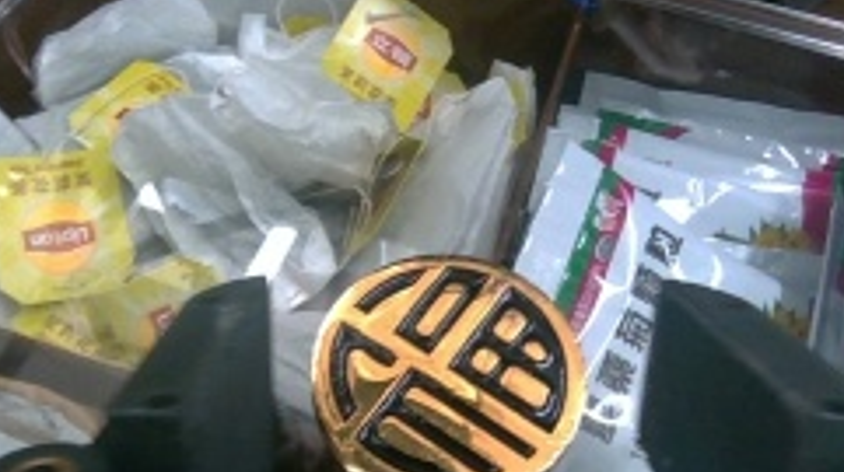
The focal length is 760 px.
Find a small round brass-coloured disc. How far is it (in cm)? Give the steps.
Location: (446, 375)
Endpoints: (313, 382), (583, 382)
Apparent size = 583 - 313 = 270 px
Physical size ≈ 3.2 cm
Depth = focal length × physical size / apparent size = 760 × 3.2 / 270 = 9.0 cm
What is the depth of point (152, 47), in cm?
19.1
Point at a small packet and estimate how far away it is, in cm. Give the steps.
Location: (50, 197)
Endpoints: (45, 153), (69, 295)
Apparent size = √((69 - 45)² + (295 - 153)²) = 144 px
Physical size ≈ 3.1 cm
Depth = focal length × physical size / apparent size = 760 × 3.1 / 144 = 16.4 cm
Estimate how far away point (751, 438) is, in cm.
7.7
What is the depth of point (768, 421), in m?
0.074
